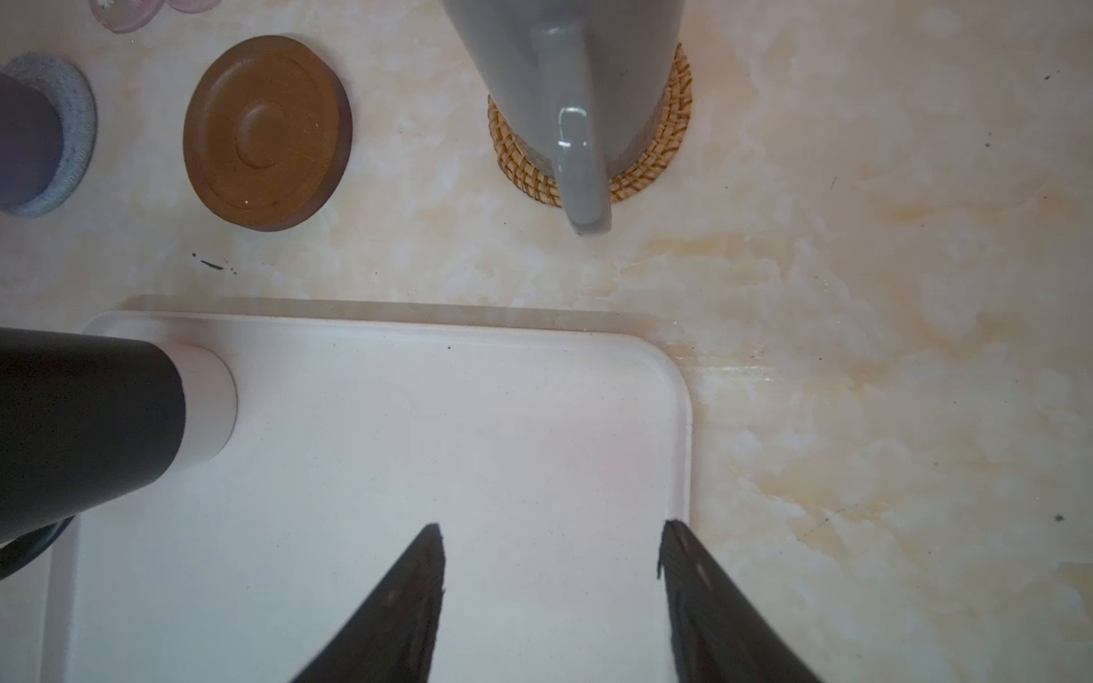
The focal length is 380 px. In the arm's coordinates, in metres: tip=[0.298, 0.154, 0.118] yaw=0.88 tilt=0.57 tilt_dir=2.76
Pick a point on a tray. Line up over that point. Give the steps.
Tray: pixel (518, 437)
Going straight down, the gripper lands at: (585, 447)
Error right in the image ~ -0.035 m
Error up in the image ~ 0.003 m
Image right, in the arm's axes = (cos(yaw), sin(yaw)) = (cos(0.88), sin(0.88)) = (0.637, 0.771)
Image up, in the arm's axes = (-sin(yaw), cos(yaw)) = (-0.771, 0.637)
Move = error right * image right + error up * image up = -0.035 * (0.637, 0.771) + 0.003 * (-0.771, 0.637) = (-0.025, -0.025) m
Target = tip + move = (0.298, 0.154) + (-0.025, -0.025) = (0.273, 0.129) m
Length of the move = sqrt((-0.025)**2 + (-0.025)**2) = 0.035 m
Lined up to begin with (within 0.02 m)? 0.035 >= 0.02, so no
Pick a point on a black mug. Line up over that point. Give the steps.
Black mug: pixel (115, 411)
Going straight down, the gripper lands at: (585, 447)
Error right in the image ~ -0.205 m
Error up in the image ~ 0.020 m
Image right, in the arm's axes = (cos(yaw), sin(yaw)) = (cos(0.88), sin(0.88)) = (0.637, 0.771)
Image up, in the arm's axes = (-sin(yaw), cos(yaw)) = (-0.771, 0.637)
Move = error right * image right + error up * image up = -0.205 * (0.637, 0.771) + 0.020 * (-0.771, 0.637) = (-0.146, -0.145) m
Target = tip + move = (0.298, 0.154) + (-0.146, -0.145) = (0.152, 0.009) m
Length of the move = sqrt((-0.146)**2 + (-0.145)**2) = 0.206 m
Lined up to begin with (within 0.02 m)? 0.206 >= 0.02, so no
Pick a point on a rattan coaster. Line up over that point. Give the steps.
Rattan coaster: pixel (529, 179)
Going straight down, the gripper lands at: (585, 447)
Error right in the image ~ -0.028 m
Error up in the image ~ 0.131 m
Image right, in the arm's axes = (cos(yaw), sin(yaw)) = (cos(0.88), sin(0.88)) = (0.637, 0.771)
Image up, in the arm's axes = (-sin(yaw), cos(yaw)) = (-0.771, 0.637)
Move = error right * image right + error up * image up = -0.028 * (0.637, 0.771) + 0.131 * (-0.771, 0.637) = (-0.119, 0.062) m
Target = tip + move = (0.298, 0.154) + (-0.119, 0.062) = (0.179, 0.216) m
Length of the move = sqrt((-0.119)**2 + 0.062**2) = 0.134 m
Lined up to begin with (within 0.02 m)? 0.134 >= 0.02, so no
